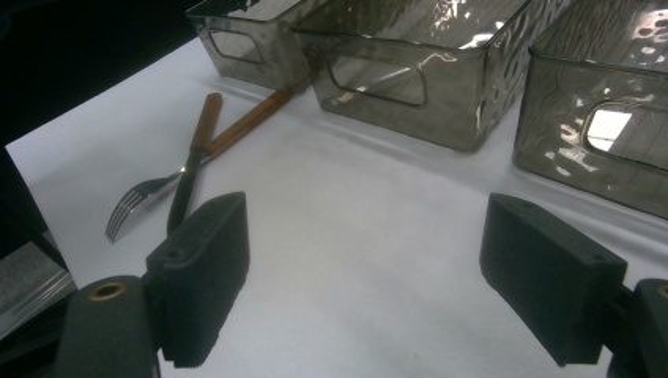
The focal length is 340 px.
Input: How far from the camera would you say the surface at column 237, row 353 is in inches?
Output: 7.1 in
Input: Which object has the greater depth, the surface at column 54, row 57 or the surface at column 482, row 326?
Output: the surface at column 54, row 57
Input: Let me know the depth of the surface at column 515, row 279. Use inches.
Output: 3.3 in
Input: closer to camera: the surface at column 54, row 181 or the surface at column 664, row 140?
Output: the surface at column 664, row 140
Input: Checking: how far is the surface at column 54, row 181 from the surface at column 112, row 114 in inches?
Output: 4.5 in
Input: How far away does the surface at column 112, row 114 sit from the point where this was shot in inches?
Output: 16.5 in
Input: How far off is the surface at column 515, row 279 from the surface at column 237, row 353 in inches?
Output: 6.0 in
